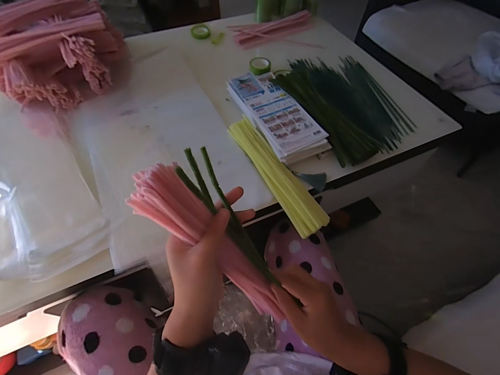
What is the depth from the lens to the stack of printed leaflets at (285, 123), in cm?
61.3
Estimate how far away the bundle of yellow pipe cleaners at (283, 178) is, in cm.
52.8
